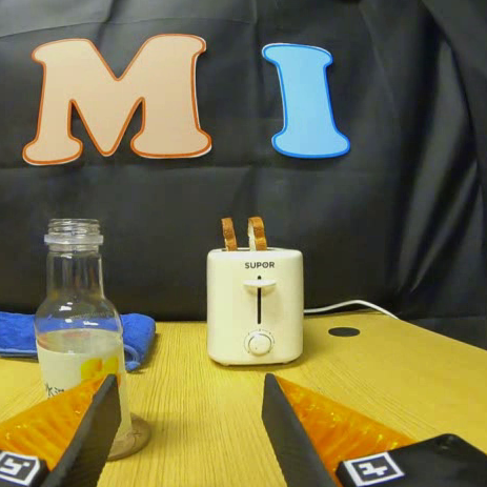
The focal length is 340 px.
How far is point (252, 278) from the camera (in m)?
0.359
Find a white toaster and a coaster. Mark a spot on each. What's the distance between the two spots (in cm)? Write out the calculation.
White toaster: at (252, 276), depth ~ 35.9 cm
Coaster: at (126, 446), depth ~ 19.1 cm
Offset in the image plane ~ 16.1 cm
Depth offset = 35.9 - 19.1 = 16.8 cm
Total distance = sqrt(offset in the image plane**2 + depth offset**2) = sqrt(16.1**2 + 16.8**2) = 23.3 cm
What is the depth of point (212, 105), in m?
0.584
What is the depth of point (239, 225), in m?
0.597
